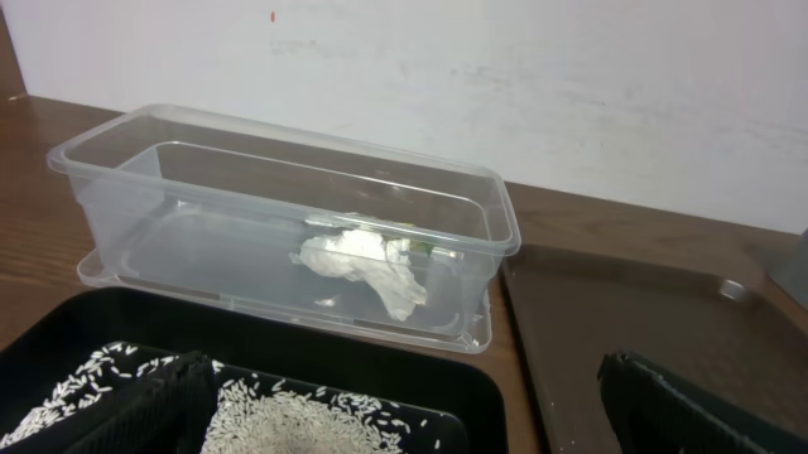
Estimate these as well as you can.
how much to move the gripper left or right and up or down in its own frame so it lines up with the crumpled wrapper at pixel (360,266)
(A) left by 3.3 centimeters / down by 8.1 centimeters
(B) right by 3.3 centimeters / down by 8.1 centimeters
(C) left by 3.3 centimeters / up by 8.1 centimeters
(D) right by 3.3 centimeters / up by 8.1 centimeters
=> (A) left by 3.3 centimeters / down by 8.1 centimeters
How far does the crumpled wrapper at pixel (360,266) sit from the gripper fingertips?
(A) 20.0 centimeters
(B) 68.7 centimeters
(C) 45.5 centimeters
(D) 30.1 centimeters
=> (A) 20.0 centimeters
